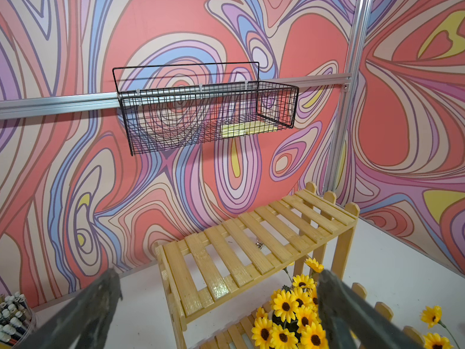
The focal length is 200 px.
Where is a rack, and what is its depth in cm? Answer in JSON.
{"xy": [172, 117], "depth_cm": 53.5}
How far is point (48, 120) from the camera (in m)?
0.43
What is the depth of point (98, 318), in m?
0.08
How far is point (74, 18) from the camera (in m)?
0.39
